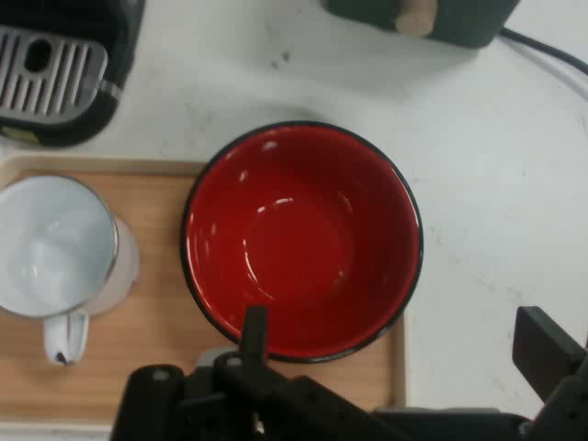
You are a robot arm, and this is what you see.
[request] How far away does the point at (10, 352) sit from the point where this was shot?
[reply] 37.5 centimeters
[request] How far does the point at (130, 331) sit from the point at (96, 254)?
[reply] 6.4 centimeters
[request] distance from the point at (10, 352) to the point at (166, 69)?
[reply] 22.8 centimeters
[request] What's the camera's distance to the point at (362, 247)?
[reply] 38.7 centimeters
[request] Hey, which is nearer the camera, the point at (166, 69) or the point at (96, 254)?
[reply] The point at (96, 254)
